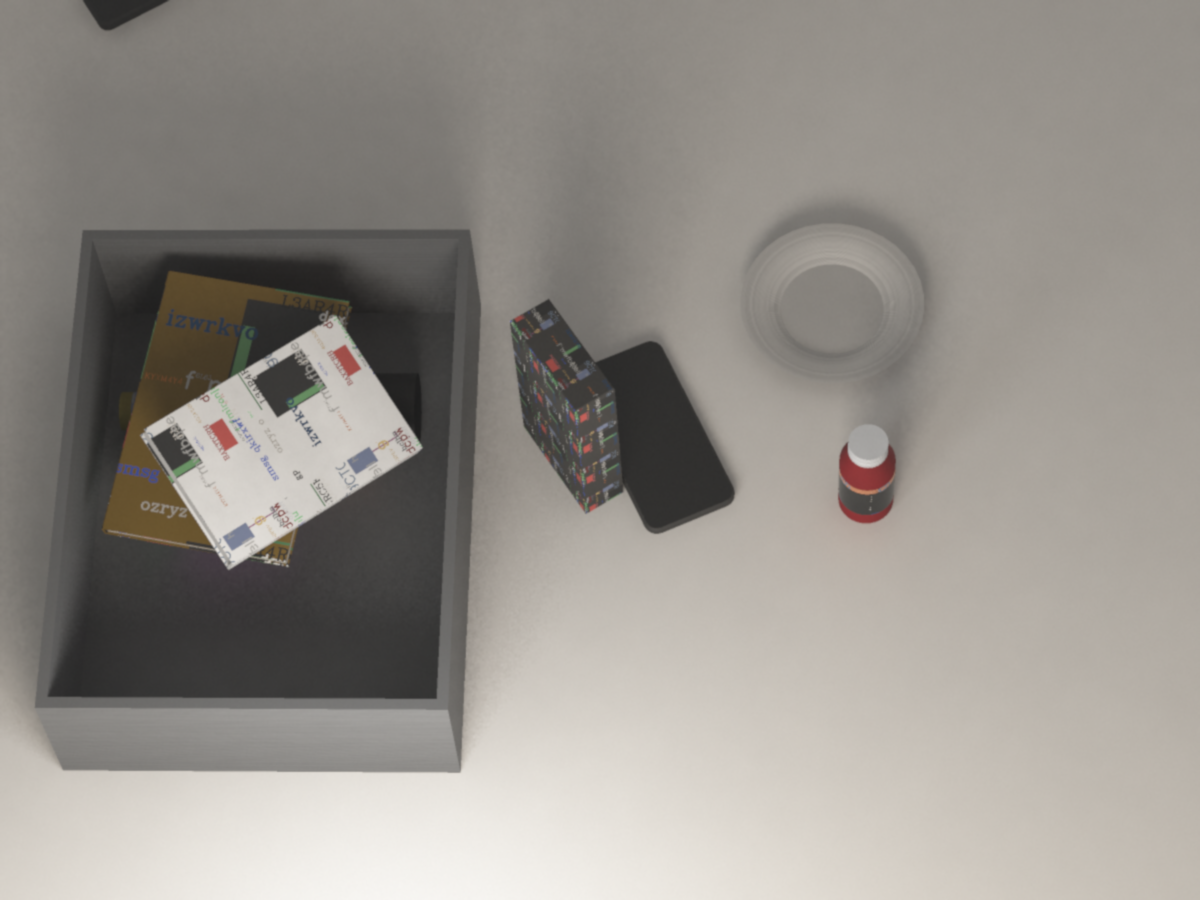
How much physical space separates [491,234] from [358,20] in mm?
237

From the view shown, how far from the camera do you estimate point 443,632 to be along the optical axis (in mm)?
2723

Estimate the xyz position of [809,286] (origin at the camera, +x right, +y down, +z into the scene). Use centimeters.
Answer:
(16.6, -13.0, 297.4)

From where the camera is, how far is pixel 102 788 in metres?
2.81

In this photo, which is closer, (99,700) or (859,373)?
(99,700)

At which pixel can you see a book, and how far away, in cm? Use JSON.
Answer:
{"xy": [281, 442], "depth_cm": 280.5}

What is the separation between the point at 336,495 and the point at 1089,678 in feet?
1.91

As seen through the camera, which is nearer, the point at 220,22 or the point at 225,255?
the point at 225,255

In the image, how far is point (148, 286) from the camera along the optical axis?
295.1cm

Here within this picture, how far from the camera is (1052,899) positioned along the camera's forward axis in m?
2.74

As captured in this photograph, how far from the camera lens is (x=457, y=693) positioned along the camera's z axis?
2773 millimetres

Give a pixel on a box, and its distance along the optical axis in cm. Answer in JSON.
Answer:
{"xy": [567, 406], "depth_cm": 275.5}

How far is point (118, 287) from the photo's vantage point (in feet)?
9.69

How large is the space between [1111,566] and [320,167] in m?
0.72

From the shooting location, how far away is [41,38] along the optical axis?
10.229 feet

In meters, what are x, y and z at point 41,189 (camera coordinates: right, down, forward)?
(-0.455, -0.212, 3.051)

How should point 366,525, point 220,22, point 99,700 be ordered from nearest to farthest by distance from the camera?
1. point 99,700
2. point 366,525
3. point 220,22

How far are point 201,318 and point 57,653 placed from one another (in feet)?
0.96

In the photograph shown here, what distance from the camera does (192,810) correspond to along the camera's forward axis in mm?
2798
